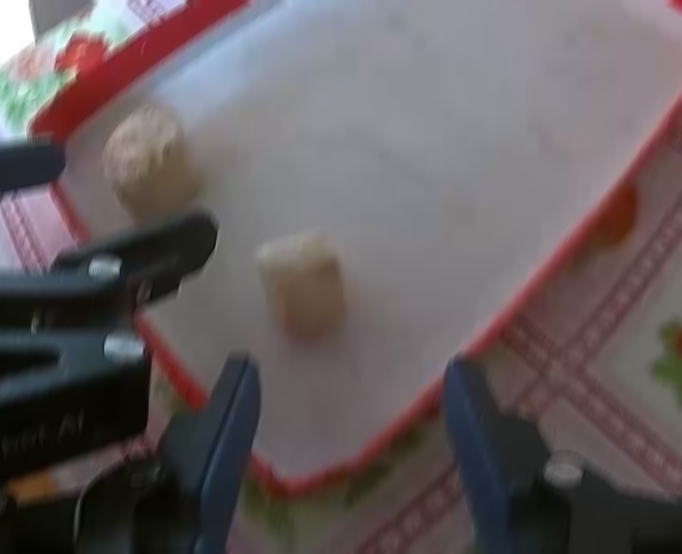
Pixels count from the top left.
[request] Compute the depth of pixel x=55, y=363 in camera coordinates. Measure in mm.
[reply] Somewhere near 76 millimeters.
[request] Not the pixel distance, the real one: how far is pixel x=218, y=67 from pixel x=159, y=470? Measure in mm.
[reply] About 209 millimeters, straight-line.
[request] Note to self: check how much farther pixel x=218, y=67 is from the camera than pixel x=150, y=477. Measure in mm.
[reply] Pixel x=218, y=67 is farther by 159 millimeters.
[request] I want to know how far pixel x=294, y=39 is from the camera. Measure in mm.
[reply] It's 239 millimeters away.
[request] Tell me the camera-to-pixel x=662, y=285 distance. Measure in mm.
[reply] I'd estimate 166 millimeters.
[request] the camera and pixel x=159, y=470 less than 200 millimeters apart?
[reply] yes
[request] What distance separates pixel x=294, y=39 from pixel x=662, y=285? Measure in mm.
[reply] 199 millimeters
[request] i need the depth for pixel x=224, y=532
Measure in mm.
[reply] Around 78 millimeters.
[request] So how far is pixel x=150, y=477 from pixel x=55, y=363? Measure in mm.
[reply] roughly 24 millimeters
